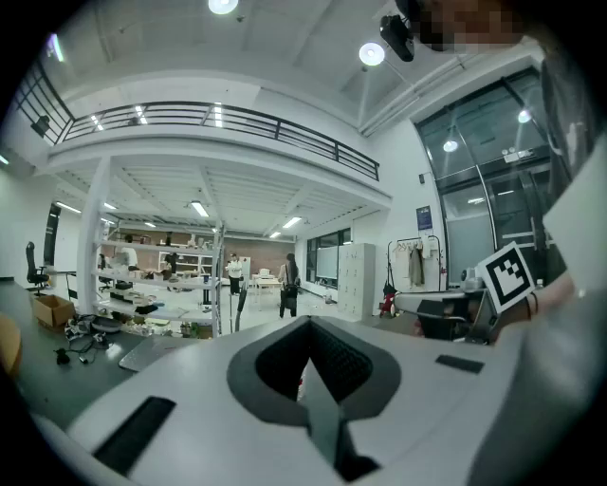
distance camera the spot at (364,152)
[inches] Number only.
130.9
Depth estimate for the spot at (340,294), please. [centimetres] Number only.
366.4
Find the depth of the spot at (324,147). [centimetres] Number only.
258.5
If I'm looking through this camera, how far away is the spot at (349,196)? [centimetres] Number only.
264.6
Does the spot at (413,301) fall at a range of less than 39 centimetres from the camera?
yes
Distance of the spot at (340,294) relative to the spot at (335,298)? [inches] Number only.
42.4
